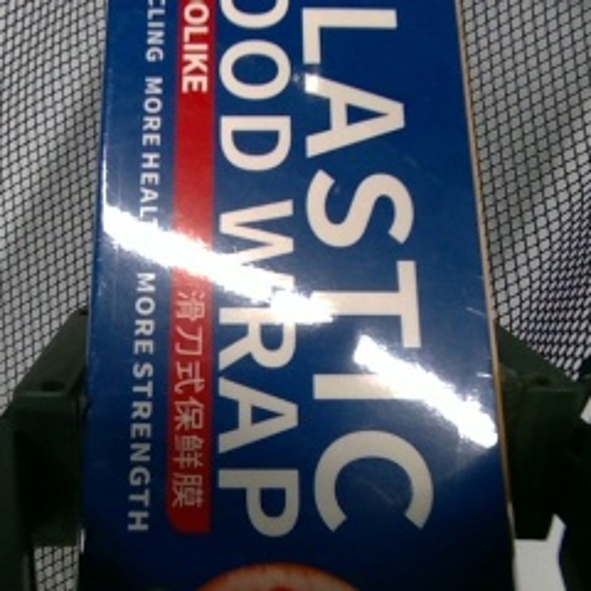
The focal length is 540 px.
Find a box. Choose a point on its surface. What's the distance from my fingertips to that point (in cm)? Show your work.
Where the fingertips would meet: pixel (268, 326), depth ≈ 11.2 cm
Box: pixel (294, 434), depth ≈ 6.7 cm
Forward = object depth - fingertip depth = 6.7 - 11.2 = -4.5 cm
Right of the fingertips ≈ 0.0 cm
Down from the fingertips ≈ 1.1 cm
Distance = √(forward² + right² + down²) = √((-4.5)² + 0.0² + 1.1²) = 4.6 cm
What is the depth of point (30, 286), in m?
0.193
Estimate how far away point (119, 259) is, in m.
0.071
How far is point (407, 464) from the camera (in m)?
0.066
